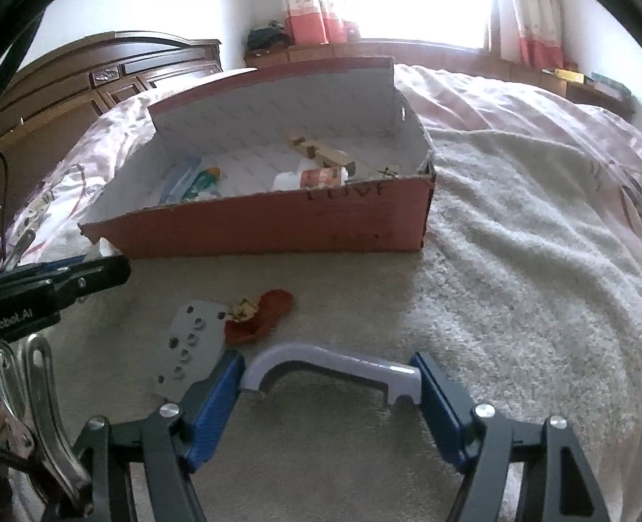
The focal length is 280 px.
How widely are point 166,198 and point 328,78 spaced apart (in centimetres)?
18.4

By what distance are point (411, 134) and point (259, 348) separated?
18.3 centimetres

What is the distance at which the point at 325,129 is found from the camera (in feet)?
0.870

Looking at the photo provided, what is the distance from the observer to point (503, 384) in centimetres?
10.2

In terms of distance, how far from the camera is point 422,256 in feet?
0.516

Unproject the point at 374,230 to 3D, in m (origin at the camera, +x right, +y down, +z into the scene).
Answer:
(0.030, -0.017, 0.151)

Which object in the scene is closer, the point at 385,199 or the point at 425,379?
the point at 425,379

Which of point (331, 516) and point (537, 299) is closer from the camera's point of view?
point (331, 516)

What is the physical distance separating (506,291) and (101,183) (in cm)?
66.8

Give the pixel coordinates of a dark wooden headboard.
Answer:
(111,74)

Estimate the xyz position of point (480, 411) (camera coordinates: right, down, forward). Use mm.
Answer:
(47, 43, 62)

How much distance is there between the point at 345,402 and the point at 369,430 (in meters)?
0.017

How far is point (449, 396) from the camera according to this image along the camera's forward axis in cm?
7.3

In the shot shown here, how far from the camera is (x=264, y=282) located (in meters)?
0.161

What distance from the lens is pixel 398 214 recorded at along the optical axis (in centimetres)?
14.1

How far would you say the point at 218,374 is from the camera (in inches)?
3.44

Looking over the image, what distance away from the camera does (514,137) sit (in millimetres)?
232
